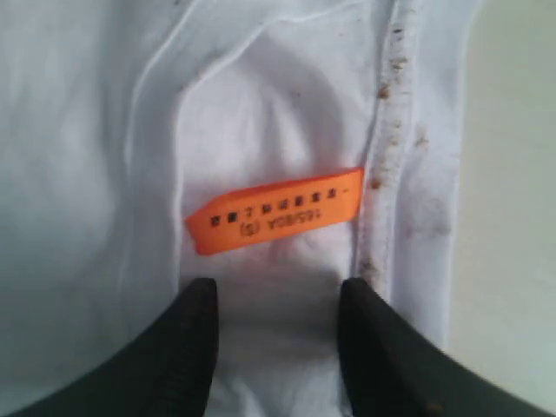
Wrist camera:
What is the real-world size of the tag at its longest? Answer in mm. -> 50 mm
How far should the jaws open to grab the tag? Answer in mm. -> 15 mm
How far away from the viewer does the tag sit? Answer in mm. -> 114 mm
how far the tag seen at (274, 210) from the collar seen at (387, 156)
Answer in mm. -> 37 mm
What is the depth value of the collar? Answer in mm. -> 123 mm
